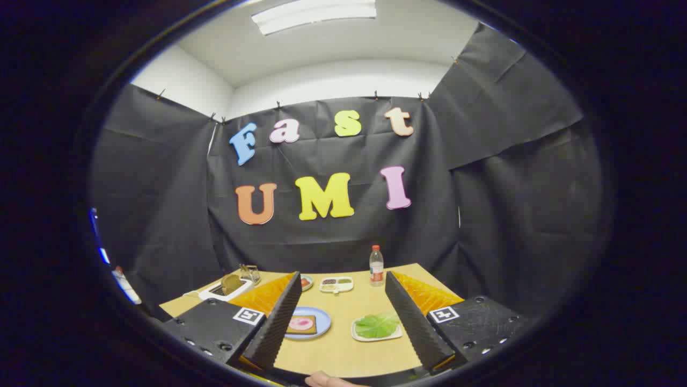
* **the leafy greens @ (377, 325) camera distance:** 39 centimetres
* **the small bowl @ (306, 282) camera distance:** 75 centimetres
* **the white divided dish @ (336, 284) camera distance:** 72 centimetres
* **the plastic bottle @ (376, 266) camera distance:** 70 centimetres
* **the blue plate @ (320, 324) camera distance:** 40 centimetres
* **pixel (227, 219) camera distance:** 101 centimetres
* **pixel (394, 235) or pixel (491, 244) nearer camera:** Pixel (491, 244)
